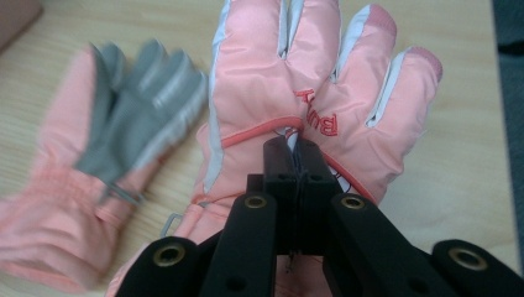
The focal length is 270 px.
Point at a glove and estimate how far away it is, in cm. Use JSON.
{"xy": [119, 118], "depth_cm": 20.7}
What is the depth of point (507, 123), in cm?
90.0
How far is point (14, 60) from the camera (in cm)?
31.2
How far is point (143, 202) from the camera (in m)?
0.211
